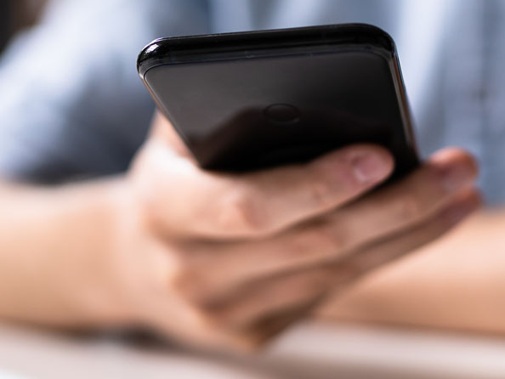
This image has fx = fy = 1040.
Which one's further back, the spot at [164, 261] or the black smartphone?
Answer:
spot at [164, 261]
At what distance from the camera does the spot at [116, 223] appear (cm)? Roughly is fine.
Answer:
41
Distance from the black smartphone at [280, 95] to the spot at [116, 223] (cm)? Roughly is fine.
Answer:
14
